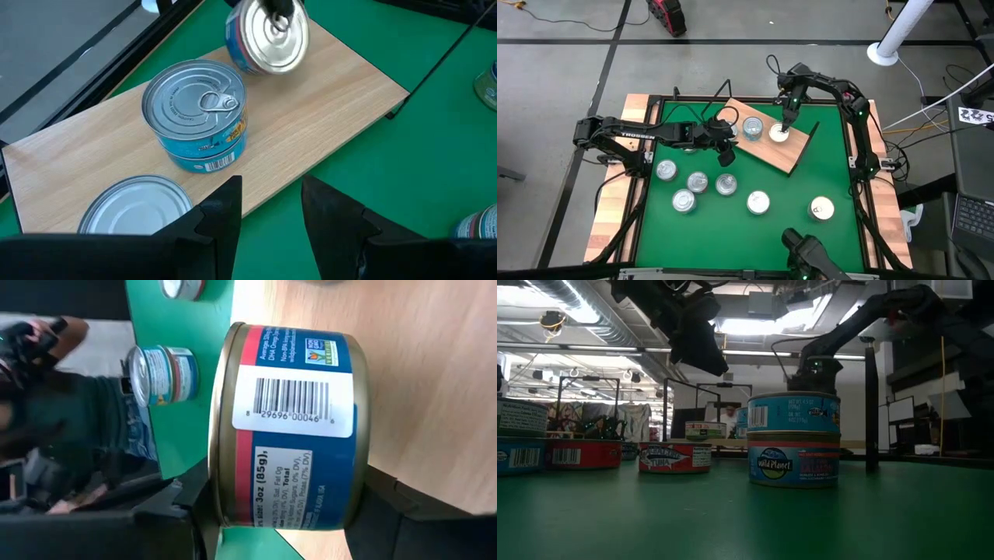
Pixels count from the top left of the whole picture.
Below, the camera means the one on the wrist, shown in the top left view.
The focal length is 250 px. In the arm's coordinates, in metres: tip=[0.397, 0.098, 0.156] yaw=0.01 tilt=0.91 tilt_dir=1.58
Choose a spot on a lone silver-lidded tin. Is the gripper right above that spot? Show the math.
Lone silver-lidded tin: at (136, 203)
Where the gripper would land: (261, 250)
Offset right in the picture: about -0.097 m
Offset up in the picture: about 0.020 m
Picture right, in the arm's axes = (cos(yaw), sin(yaw)) = (cos(0.01), sin(0.01)) = (1.000, 0.010)
Picture up, in the arm's axes = (-sin(yaw), cos(yaw)) = (-0.010, 1.000)
Move = offset right * picture right + offset up * picture up = -0.097 * (1.000, 0.010) + 0.020 * (-0.010, 1.000) = (-0.097, 0.019) m
Goal = tip + move = (0.397, 0.098) + (-0.097, 0.019) = (0.300, 0.117) m
Distance to move = sqrt((-0.097)^2 + 0.019^2) = 0.099 m
Lined up (within 0.02 m)? 0.099 >= 0.02, so no
